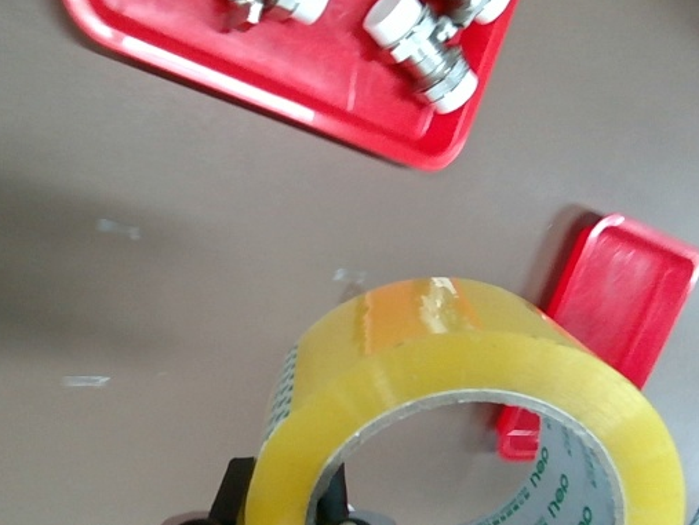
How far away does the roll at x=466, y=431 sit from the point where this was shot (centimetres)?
68 cm
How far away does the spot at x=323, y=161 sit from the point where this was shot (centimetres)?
47 cm
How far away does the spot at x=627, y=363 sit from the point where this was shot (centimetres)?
81 cm
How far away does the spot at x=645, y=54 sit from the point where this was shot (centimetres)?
63 cm
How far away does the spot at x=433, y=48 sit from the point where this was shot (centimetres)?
44 cm
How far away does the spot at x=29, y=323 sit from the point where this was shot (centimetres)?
38 cm
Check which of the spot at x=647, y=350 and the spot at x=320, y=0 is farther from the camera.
the spot at x=647, y=350
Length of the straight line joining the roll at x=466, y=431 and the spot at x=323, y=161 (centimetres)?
41 cm
